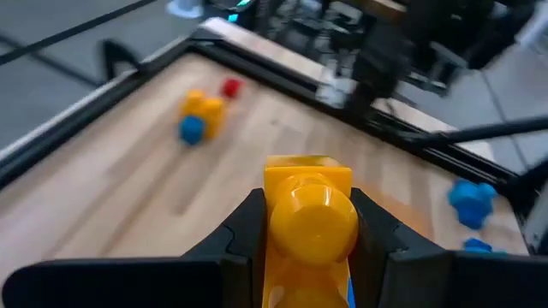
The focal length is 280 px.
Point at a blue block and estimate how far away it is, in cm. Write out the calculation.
Pixel: (193, 124)
Edge pixels: (192, 115), (192, 145)
Apparent size = 145 - 115 = 30 px
Real size ≈ 4.3 cm
Distance = focal length · real size / apparent size = 280 · 4.3 / 30 = 40.1 cm
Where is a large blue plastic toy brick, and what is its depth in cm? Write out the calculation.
Pixel: (471, 195)
Edge pixels: (465, 225), (474, 183)
Apparent size = √((474 - 465)² + (225 - 183)²) = 43 px
Real size ≈ 7.5 cm
Distance = focal length · real size / apparent size = 280 · 7.5 / 43 = 48.8 cm
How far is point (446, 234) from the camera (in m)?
0.445
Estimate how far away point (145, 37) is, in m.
2.164
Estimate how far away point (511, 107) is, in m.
2.868
